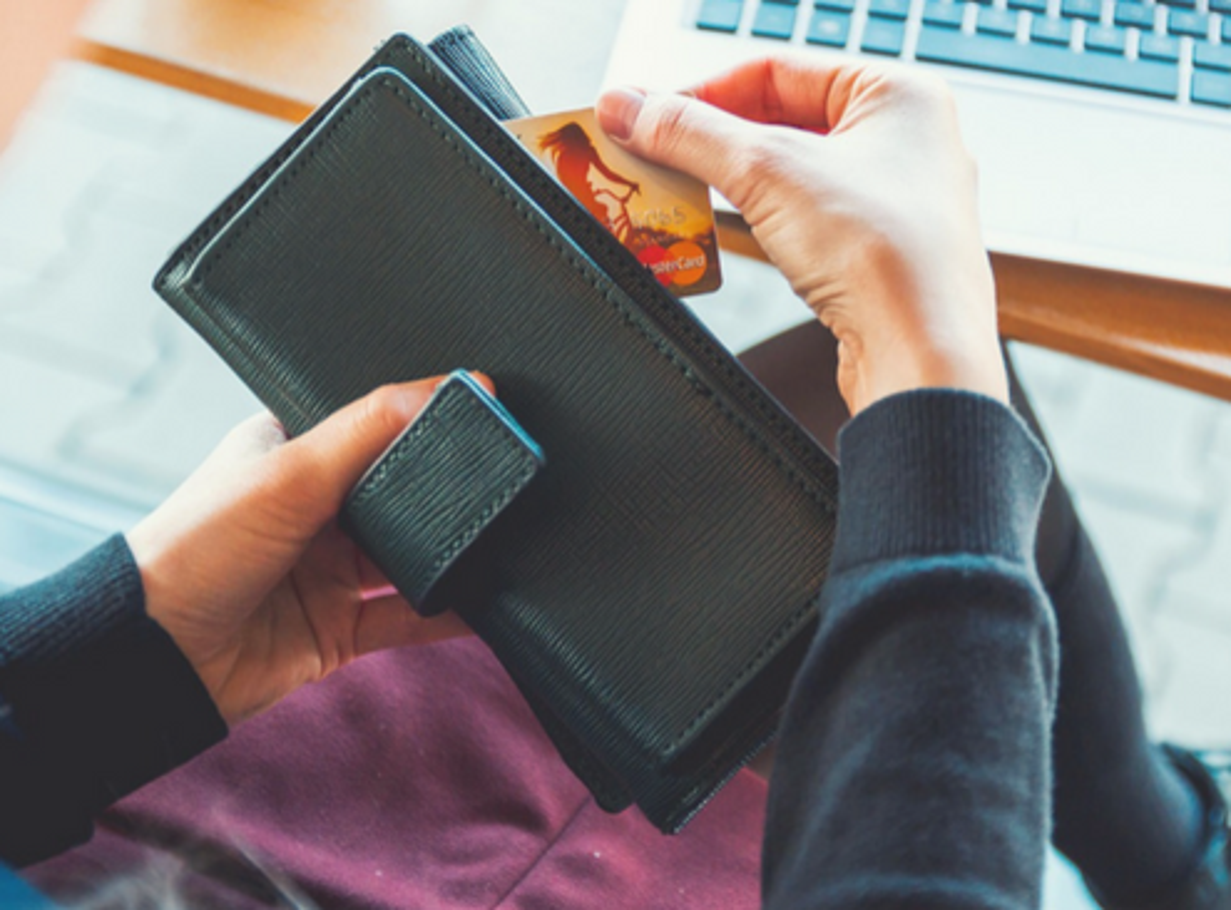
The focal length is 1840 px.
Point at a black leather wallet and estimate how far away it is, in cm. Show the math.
Location: (598, 438)
Edges: (299, 133), (769, 737)
Apparent span = sqrt((769 - 299)^2 + (737 - 133)^2) = 765 px
Physical span ≈ 20.0 cm
Distance = focal length * physical span / apparent span = 1840 * 20.0 / 765 = 48.1 cm
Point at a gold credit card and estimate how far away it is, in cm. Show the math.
Location: (630, 197)
Edges: (525, 118), (719, 274)
Apparent span = sqrt((719 - 525)^2 + (274 - 118)^2) = 249 px
Physical span ≈ 7.0 cm
Distance = focal length * physical span / apparent span = 1840 * 7.0 / 249 = 51.7 cm
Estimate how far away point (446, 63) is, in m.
0.50
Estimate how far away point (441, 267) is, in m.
0.48
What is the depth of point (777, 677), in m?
0.47
